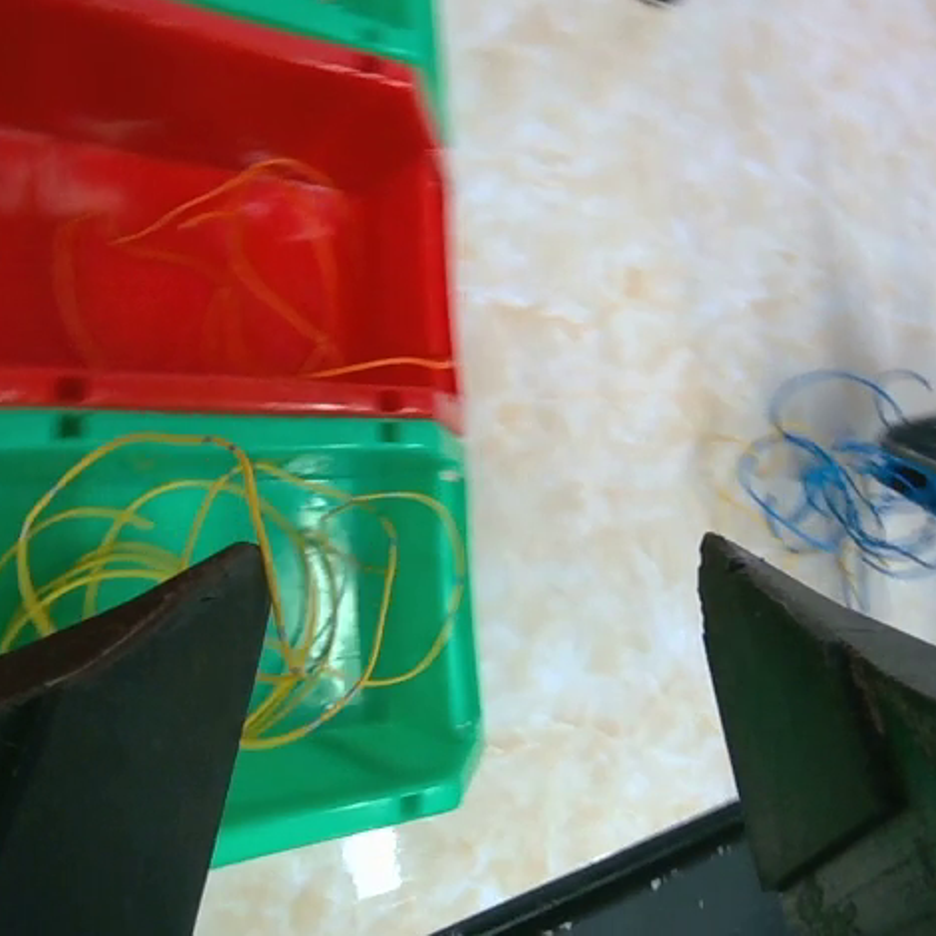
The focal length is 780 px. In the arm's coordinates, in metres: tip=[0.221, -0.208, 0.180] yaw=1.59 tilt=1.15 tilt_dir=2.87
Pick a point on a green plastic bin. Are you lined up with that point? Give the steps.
Green plastic bin: at (395, 757)
Where the gripper would land if it went straight down: (241, 583)
Offset right in the image ≈ 0.041 m
Offset up in the image ≈ -0.058 m
Image right, in the arm's axes = (cos(yaw), sin(yaw)) = (cos(1.59), sin(1.59)) = (-0.019, 1.000)
Image up, in the arm's axes = (-sin(yaw), cos(yaw)) = (-1.000, -0.019)
Move = offset right × image right + offset up × image up = 0.041 × (-0.019, 1.000) + (-0.058) × (-1.000, -0.019) = (0.057, 0.042) m
Goal = tip + move = (0.221, -0.208) + (0.057, 0.042) = (0.278, -0.166) m
Length of the move = √(0.057² + 0.042²) = 0.071 m
Lined up (within 0.02 m)? 0.071 ≥ 0.02, so no
